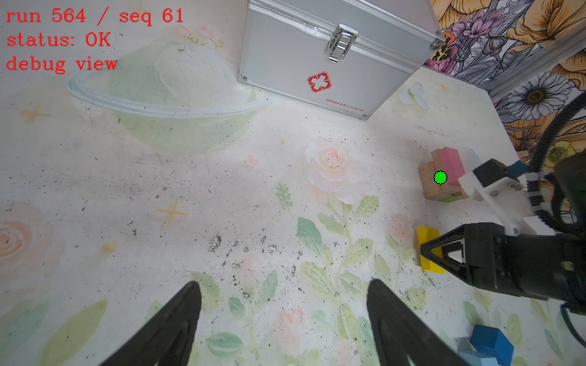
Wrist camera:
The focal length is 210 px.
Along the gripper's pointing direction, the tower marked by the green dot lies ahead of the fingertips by 10.0 inches.
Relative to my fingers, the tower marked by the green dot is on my right.
